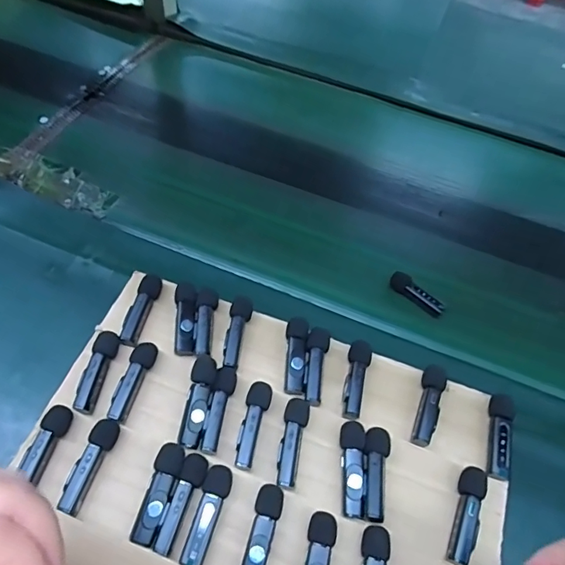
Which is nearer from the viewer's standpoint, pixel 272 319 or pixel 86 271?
pixel 272 319

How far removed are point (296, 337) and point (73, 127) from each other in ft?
1.462

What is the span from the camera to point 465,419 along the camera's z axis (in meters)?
0.377

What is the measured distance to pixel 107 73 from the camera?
0.689 meters

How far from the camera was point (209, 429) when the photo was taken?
348mm

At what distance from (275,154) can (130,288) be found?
0.697 meters

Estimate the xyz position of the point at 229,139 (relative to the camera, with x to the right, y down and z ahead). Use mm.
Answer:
(-110, -298, 969)

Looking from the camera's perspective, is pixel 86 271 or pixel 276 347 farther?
pixel 86 271

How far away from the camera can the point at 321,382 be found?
15.14 inches

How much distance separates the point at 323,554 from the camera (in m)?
0.310

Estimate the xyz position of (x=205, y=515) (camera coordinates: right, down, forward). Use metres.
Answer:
(-0.053, 0.159, 0.317)

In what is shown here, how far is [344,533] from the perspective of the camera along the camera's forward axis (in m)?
0.320

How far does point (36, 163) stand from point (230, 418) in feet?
1.382

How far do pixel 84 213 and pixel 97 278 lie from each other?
0.101 metres

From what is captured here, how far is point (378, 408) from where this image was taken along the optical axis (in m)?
0.374

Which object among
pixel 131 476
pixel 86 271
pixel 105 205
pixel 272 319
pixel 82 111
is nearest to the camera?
pixel 131 476

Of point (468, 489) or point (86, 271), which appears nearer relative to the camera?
point (468, 489)

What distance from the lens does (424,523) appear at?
13.15 inches

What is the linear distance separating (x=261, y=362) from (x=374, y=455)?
0.115 m

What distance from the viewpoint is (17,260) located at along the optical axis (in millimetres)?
483

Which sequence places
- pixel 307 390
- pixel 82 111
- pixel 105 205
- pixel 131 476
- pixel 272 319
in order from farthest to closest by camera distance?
pixel 82 111, pixel 105 205, pixel 272 319, pixel 307 390, pixel 131 476

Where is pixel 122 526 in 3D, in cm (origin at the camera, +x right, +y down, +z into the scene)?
(-10.9, 16.6, 31.5)

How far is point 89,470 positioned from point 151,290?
0.153 m
